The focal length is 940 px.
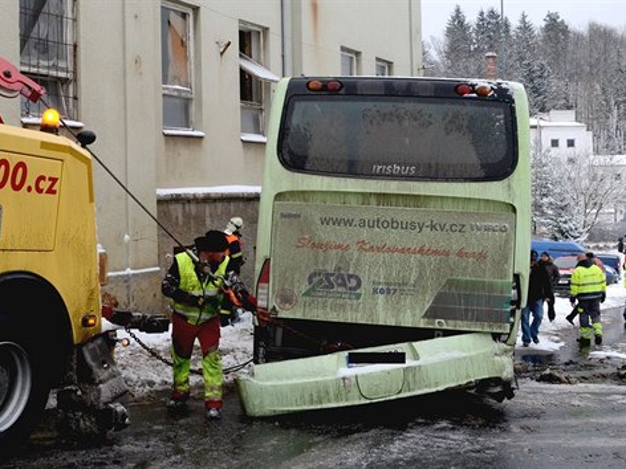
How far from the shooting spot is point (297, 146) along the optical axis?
822cm

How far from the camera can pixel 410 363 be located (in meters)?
7.25

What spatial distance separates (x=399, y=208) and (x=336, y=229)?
0.56 m

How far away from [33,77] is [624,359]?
28.1 ft

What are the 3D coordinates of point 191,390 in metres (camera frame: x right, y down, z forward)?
(-1.16, 1.48, 8.96)

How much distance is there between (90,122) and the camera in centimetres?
1206

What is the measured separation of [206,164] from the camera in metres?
15.0

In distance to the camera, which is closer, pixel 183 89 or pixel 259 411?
pixel 259 411

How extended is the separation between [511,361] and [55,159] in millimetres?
3970

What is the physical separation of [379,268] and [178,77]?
308 inches

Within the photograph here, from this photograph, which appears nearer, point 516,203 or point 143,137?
point 516,203

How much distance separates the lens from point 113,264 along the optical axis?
40.6ft

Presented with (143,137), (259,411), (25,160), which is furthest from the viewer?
(143,137)

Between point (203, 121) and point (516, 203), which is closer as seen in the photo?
point (516, 203)

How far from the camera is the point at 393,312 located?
25.8 ft

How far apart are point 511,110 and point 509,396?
241 centimetres

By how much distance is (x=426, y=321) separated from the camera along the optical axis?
781 cm

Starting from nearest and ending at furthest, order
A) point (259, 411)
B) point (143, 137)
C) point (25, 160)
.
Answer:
1. point (25, 160)
2. point (259, 411)
3. point (143, 137)

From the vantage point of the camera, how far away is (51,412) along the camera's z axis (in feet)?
23.1

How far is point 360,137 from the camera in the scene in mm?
8178

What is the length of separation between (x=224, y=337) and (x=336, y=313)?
506cm

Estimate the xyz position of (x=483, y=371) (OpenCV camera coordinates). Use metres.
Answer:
(1.33, 1.07, 7.41)

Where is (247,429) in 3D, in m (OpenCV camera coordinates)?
(-0.49, 1.47, 7.10)
